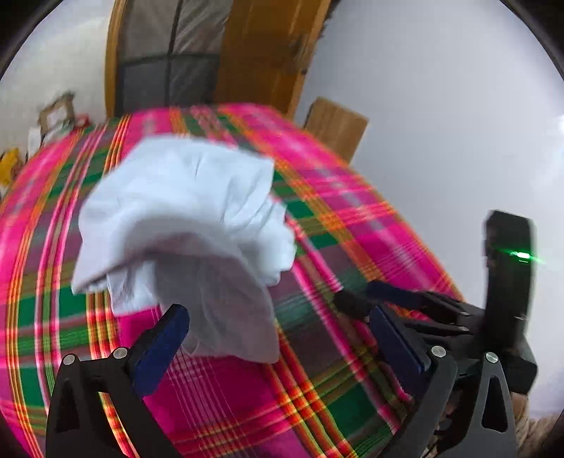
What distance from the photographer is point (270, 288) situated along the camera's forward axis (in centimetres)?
21.8

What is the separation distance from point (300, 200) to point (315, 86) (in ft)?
3.05

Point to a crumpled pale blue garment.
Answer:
(183, 218)

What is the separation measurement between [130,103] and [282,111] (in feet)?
2.06

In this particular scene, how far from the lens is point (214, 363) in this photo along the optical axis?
152 mm

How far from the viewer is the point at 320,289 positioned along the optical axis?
0.23 m

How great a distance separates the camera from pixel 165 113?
1.519 ft

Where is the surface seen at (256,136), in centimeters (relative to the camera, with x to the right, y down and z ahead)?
(-5.3, -23.2, 44.5)

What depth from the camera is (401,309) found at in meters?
0.20

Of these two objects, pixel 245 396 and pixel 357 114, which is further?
pixel 357 114

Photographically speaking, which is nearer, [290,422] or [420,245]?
[290,422]

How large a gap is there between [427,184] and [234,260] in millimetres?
865

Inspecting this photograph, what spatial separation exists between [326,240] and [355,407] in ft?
0.67

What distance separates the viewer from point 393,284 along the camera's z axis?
10.05 inches

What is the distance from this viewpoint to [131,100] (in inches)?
22.04

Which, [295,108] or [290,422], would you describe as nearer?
[290,422]

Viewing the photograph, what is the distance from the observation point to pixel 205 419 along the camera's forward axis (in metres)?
0.12

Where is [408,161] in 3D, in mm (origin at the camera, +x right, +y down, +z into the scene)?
(515, -315, 721)
